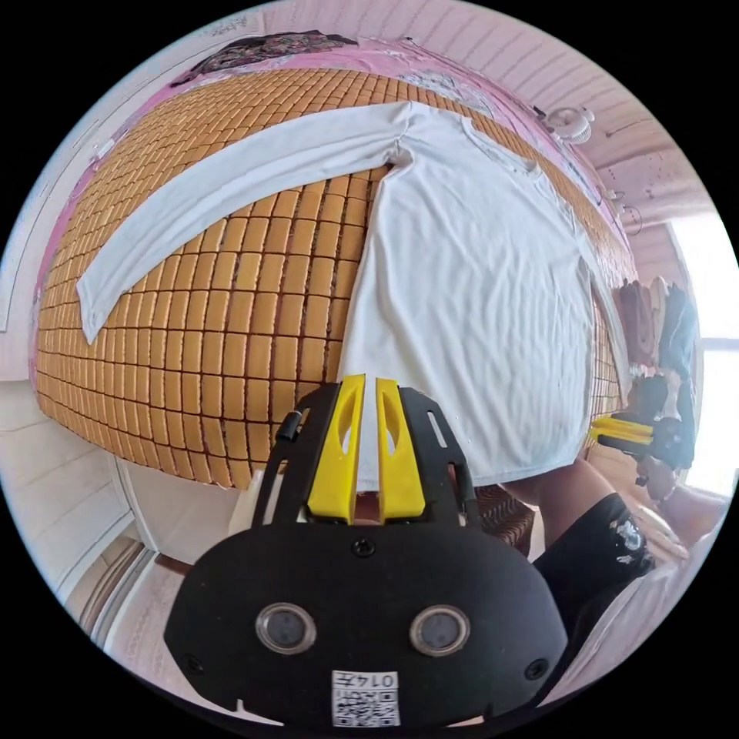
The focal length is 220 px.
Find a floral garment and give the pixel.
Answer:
(262, 48)

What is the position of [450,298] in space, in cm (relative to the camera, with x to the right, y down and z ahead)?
(10.9, -10.6, 27.4)

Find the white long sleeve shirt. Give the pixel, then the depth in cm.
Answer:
(461, 292), 27.8 cm

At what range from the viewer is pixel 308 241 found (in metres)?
0.230

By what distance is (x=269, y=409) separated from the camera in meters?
0.234

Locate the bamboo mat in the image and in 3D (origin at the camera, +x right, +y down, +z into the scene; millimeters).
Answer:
(232,307), at (-162, -80, 215)

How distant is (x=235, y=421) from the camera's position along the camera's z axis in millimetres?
223

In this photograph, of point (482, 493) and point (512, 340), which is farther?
point (482, 493)

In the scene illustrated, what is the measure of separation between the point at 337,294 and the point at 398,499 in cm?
23.0

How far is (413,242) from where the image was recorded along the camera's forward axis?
25.5cm

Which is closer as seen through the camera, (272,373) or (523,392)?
(272,373)

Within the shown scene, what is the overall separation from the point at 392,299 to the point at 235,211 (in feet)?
0.799

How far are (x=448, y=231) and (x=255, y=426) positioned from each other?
0.372 meters

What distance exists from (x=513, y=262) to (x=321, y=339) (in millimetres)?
353

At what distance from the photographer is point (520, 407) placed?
1.027 ft

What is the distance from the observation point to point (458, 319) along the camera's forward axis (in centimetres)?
27.9

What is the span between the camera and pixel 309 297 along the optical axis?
236 mm

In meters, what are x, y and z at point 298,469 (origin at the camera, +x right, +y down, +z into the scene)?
(-0.026, 0.033, 0.070)

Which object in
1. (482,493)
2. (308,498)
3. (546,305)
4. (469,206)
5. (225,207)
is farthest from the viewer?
(482,493)

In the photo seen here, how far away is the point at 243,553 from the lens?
1.56 inches

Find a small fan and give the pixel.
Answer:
[574,124]
